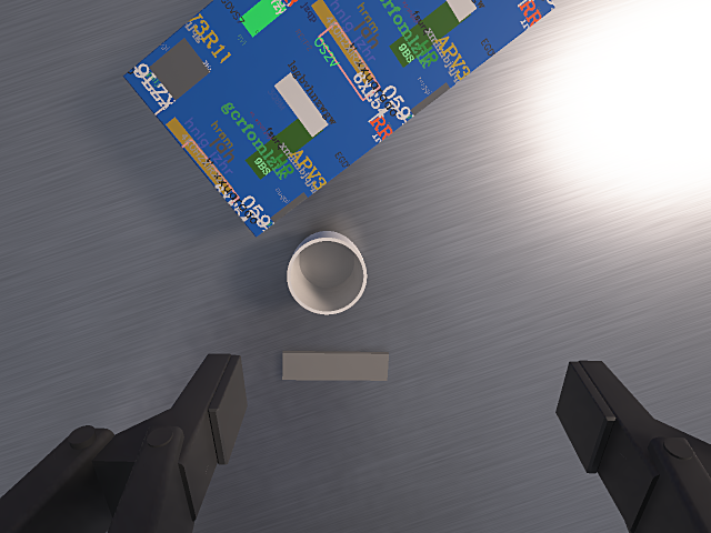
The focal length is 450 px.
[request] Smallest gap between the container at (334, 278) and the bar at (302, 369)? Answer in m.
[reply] 0.059 m
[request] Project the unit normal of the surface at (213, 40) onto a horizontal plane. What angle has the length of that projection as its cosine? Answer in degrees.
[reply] 90 deg
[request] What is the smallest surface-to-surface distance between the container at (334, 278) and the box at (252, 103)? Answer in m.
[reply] 0.026 m
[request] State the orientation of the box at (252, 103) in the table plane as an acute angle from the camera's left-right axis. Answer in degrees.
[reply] 37 deg
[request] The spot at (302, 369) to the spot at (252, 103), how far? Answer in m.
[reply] 0.234 m
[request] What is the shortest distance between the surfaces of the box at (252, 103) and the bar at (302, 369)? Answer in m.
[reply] 0.118 m
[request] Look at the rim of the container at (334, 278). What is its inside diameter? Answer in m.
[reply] 0.056 m
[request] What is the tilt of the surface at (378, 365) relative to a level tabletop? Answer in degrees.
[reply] 0 deg
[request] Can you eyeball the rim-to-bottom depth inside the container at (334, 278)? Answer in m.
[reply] 0.052 m
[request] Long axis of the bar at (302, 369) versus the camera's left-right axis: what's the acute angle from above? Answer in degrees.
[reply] 2 deg
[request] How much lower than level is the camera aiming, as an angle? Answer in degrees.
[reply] 76 deg
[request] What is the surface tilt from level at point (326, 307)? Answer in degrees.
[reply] 87 deg
